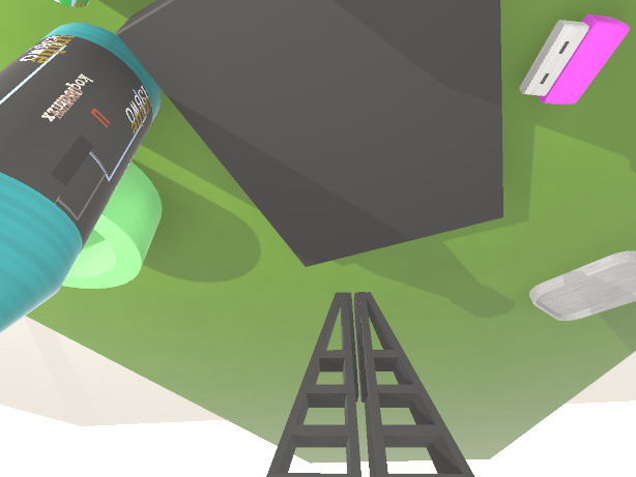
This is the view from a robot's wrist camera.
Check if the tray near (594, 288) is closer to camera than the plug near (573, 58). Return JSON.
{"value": false}

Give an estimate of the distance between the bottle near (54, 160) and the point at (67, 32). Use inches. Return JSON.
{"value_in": 3.1}

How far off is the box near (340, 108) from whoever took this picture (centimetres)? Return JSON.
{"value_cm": 16.9}

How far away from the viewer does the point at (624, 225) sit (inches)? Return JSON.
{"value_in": 10.6}

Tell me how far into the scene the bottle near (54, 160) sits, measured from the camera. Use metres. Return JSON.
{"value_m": 0.115}

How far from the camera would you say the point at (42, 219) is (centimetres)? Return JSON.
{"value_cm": 10.6}

